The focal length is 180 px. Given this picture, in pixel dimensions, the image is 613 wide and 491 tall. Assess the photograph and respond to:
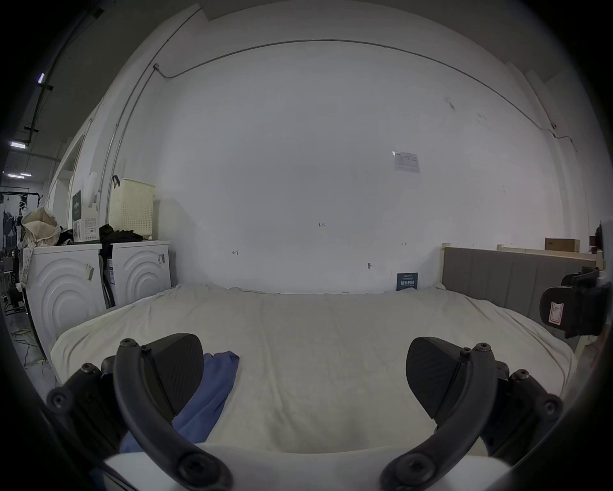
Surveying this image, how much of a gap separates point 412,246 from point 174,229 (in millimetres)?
1944

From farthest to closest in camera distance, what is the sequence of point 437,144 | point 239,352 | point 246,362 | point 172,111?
point 172,111, point 437,144, point 239,352, point 246,362

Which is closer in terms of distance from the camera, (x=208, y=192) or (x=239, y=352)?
(x=239, y=352)

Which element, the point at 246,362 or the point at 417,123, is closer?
the point at 246,362

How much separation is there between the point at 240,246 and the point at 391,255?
1087mm

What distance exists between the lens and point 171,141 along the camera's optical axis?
4.291 ft

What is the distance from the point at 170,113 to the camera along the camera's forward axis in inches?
51.27

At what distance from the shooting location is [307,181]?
122.8 centimetres

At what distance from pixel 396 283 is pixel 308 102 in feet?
5.20

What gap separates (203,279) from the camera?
1.31m

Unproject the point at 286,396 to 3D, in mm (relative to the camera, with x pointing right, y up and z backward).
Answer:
(-46, -337, -316)

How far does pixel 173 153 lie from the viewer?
4.293 ft

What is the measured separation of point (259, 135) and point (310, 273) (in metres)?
1.14

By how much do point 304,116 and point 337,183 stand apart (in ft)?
2.07

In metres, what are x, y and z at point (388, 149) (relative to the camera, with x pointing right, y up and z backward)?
(0.620, 0.737, -1.172)

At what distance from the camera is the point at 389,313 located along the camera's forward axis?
0.77 meters

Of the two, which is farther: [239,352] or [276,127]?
[276,127]

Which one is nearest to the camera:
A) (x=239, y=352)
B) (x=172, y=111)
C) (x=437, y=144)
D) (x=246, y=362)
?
(x=246, y=362)

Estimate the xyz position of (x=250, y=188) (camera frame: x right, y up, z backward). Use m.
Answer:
(-0.417, 0.427, -1.260)

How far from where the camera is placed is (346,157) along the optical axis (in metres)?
1.20

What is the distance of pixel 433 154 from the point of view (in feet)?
3.74

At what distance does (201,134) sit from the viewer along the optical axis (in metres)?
1.28

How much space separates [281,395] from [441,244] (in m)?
1.39
